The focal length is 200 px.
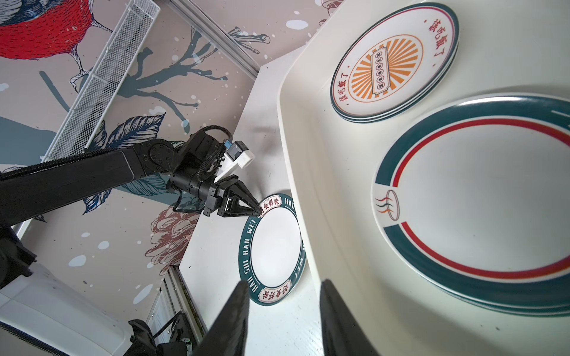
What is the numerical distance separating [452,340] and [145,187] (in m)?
0.731

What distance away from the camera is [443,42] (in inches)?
10.17

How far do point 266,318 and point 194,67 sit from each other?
0.695 meters

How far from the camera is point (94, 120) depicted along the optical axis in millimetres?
494

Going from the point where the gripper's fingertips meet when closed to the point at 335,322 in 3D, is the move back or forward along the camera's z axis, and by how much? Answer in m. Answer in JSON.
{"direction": "back", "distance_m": 0.026}

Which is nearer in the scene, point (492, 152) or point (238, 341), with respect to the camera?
point (238, 341)

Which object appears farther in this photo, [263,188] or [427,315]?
[263,188]

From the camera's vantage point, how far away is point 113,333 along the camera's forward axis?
0.334m

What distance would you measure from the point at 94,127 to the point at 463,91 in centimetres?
73.1

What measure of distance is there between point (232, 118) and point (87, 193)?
0.506 metres

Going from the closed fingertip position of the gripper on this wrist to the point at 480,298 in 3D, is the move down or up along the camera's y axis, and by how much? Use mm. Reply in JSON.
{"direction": "down", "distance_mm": 43}

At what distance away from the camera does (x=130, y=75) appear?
1.834ft

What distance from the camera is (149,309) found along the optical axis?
665mm

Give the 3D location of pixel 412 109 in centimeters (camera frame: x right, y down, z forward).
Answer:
(17.7, -8.5, 27.6)

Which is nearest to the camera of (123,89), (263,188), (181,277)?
(263,188)

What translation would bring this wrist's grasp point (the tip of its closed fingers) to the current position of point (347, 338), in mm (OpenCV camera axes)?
(21, -3, -32)

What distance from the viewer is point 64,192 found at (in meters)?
0.304

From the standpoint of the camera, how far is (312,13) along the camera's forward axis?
0.489 meters

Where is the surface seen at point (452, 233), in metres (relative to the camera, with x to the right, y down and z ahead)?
(0.167, 0.054, 0.198)

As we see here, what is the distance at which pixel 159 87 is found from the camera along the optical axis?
604 millimetres

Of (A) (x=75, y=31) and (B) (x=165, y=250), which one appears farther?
(B) (x=165, y=250)

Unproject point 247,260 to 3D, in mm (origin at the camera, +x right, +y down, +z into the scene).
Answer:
(-75, 164, 409)

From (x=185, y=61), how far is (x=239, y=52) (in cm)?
18.5

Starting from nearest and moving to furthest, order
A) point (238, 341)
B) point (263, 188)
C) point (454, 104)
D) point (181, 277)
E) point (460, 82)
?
point (238, 341), point (454, 104), point (460, 82), point (263, 188), point (181, 277)

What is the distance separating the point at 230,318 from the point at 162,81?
28.12 inches

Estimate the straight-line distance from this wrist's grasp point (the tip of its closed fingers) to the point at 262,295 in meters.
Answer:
0.298

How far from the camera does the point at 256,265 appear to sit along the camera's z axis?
0.393 meters
